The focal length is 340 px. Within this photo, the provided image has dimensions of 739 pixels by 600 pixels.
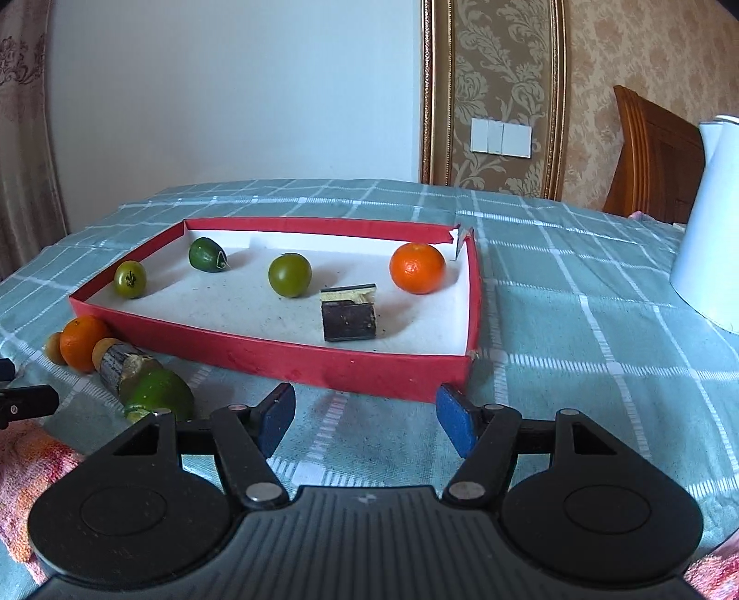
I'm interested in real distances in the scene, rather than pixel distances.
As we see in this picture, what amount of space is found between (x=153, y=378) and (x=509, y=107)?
0.928 metres

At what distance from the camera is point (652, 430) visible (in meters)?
0.145

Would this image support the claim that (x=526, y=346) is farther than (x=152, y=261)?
No

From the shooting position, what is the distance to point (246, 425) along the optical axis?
90 mm

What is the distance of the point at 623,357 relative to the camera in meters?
0.204

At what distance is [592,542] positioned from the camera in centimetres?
3.7

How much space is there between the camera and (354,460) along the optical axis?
151mm

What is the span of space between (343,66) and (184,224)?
2.203ft

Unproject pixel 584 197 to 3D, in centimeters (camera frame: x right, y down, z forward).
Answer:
(68.7, -35.1, 89.6)

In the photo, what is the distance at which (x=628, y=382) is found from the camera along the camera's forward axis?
0.182 m

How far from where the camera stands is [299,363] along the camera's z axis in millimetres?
178

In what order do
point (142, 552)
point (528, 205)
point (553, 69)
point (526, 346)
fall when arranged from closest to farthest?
1. point (142, 552)
2. point (526, 346)
3. point (528, 205)
4. point (553, 69)

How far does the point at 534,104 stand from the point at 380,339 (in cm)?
85.9

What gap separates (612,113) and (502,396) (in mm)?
1111

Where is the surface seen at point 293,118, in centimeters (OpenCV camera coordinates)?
(-19.7, -50.7, 80.9)

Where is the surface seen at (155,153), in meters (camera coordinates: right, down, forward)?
(-0.638, -0.466, 0.825)

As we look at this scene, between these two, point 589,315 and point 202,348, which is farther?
point 589,315

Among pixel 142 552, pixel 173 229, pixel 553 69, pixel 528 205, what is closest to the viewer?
pixel 142 552

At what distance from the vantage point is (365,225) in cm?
33.0

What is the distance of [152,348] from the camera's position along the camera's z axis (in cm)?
21.0

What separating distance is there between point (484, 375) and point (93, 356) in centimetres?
25.3

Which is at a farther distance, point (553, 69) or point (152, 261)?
point (553, 69)

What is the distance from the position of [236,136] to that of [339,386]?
2.933 feet
